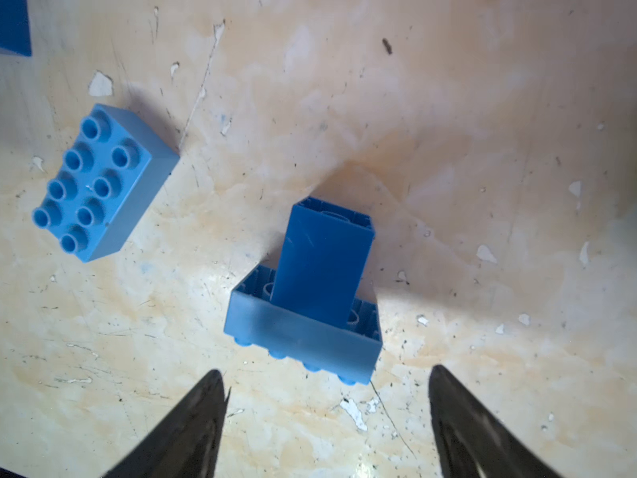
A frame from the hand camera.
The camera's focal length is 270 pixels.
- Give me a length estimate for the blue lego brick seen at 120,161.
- About 6.5 centimeters.
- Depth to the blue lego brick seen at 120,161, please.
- About 11.4 centimeters.
